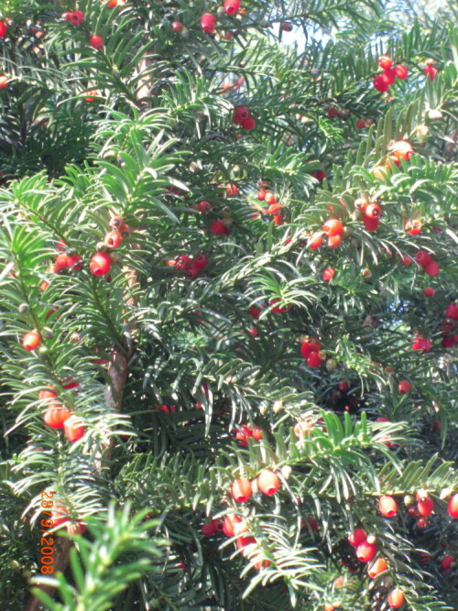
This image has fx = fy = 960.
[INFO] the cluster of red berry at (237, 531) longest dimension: 36 mm
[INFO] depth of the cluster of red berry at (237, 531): 476 mm
